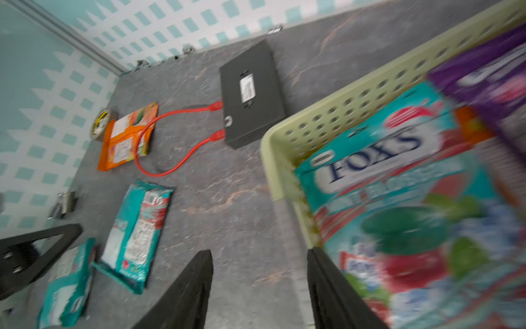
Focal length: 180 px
Prompt: What movement along the gripper's own three axes takes its tips to the basket located at x=294, y=138?
Response: Right: 36 millimeters; up: 20 millimeters; forward: 118 millimeters

Prompt: Determine the left-right offset of the purple bag located at x=470, y=73 from the fingertips.
Response: Right: 162 millimeters

Prompt: would 50 millimeters of forward travel leave the gripper short of the purple bag located at x=470, y=73
Response: Yes

Prompt: Does the end effector need a leftward or rightward shift to align with the teal bag located at x=126, y=257?
Response: Left

Prompt: Guess how far the teal bag located at x=126, y=257 is from the lens.
Response: 313 millimeters

